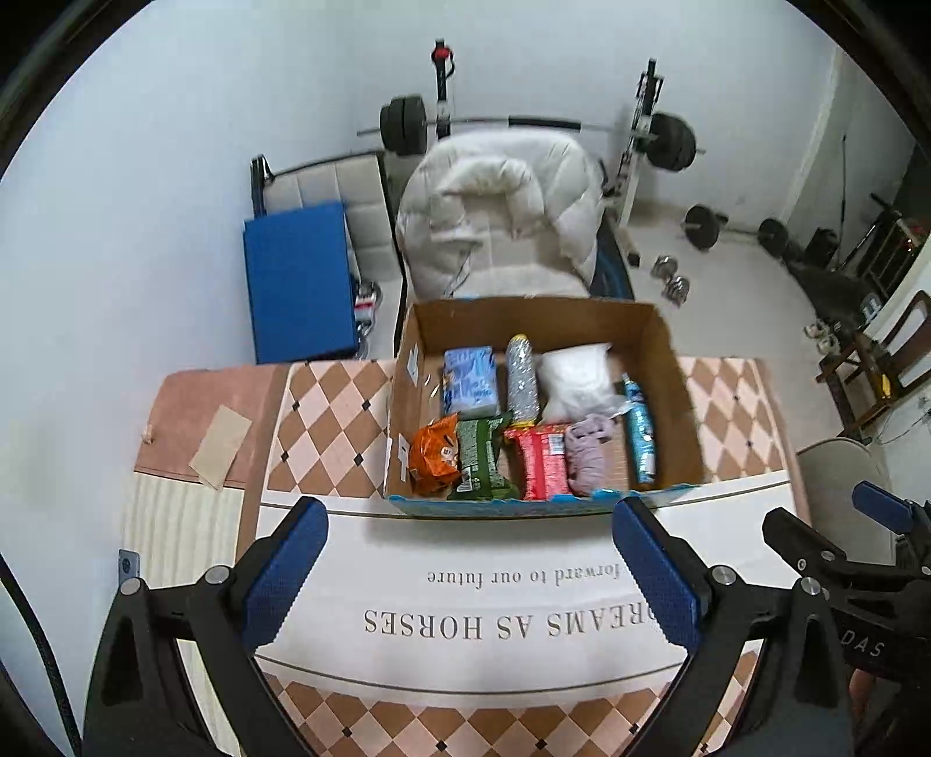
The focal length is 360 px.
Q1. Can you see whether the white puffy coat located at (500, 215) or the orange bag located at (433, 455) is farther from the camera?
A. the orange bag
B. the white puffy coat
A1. B. the white puffy coat

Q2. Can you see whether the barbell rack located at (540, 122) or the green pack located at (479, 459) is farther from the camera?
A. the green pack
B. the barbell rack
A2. B. the barbell rack

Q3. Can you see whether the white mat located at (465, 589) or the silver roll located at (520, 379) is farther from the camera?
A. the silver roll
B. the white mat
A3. A. the silver roll

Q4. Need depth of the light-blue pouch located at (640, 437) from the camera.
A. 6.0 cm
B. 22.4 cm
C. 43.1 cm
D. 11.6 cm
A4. C. 43.1 cm

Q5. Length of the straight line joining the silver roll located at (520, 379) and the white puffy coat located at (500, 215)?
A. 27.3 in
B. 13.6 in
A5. A. 27.3 in

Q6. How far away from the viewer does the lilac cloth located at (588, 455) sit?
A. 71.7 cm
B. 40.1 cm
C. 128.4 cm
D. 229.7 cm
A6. B. 40.1 cm

